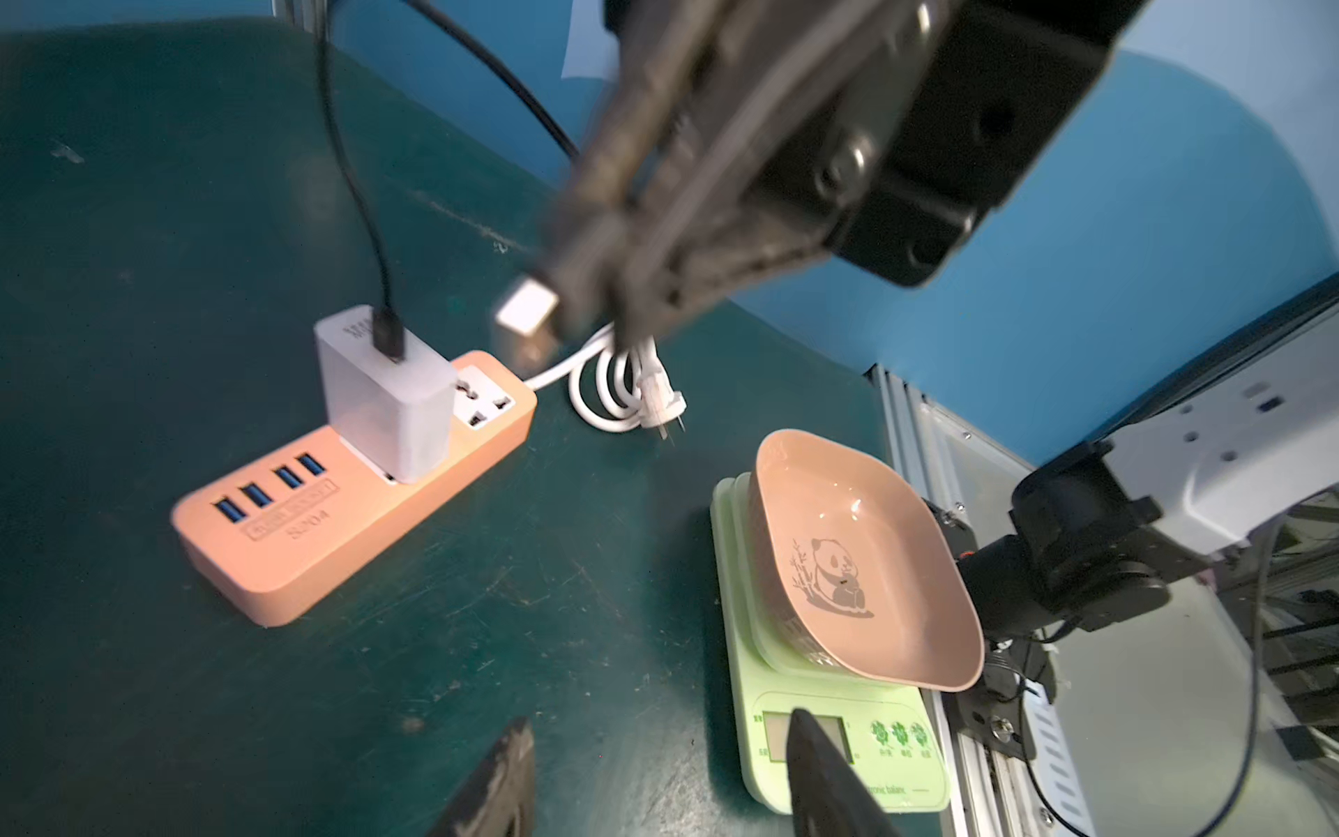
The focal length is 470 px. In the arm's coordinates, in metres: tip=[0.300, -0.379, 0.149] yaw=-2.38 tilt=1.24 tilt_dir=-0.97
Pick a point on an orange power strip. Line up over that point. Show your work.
Orange power strip: at (348, 508)
Spot straight below the gripper: (522, 812)
Offset right in the picture: about -0.095 m
Offset up in the picture: about 0.085 m
Picture right, in the arm's axes = (cos(yaw), sin(yaw)) = (cos(-2.38), sin(-2.38)) = (-0.724, -0.690)
Picture up, in the arm's axes = (-sin(yaw), cos(yaw)) = (0.690, -0.724)
Move = offset right * picture right + offset up * picture up = -0.095 * (-0.724, -0.690) + 0.085 * (0.690, -0.724) = (0.127, 0.004) m
Goal = tip + move = (0.300, -0.379) + (0.127, 0.004) = (0.427, -0.375) m
Length of the move = sqrt(0.127^2 + 0.004^2) = 0.127 m
Lined up before moving (within 0.02 m)? 0.127 >= 0.02, so no
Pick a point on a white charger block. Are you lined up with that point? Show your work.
White charger block: at (383, 391)
Spot straight below the gripper: (522, 812)
Offset right in the picture: about -0.090 m
Offset up in the picture: about 0.108 m
Picture right, in the arm's axes = (cos(yaw), sin(yaw)) = (cos(-2.38), sin(-2.38)) = (-0.724, -0.690)
Picture up, in the arm's axes = (-sin(yaw), cos(yaw)) = (0.690, -0.724)
Move = offset right * picture right + offset up * picture up = -0.090 * (-0.724, -0.690) + 0.108 * (0.690, -0.724) = (0.140, -0.016) m
Goal = tip + move = (0.300, -0.379) + (0.140, -0.016) = (0.440, -0.395) m
Length of the move = sqrt(0.140^2 + (-0.016)^2) = 0.141 m
Lined up (within 0.02 m)? 0.141 >= 0.02, so no
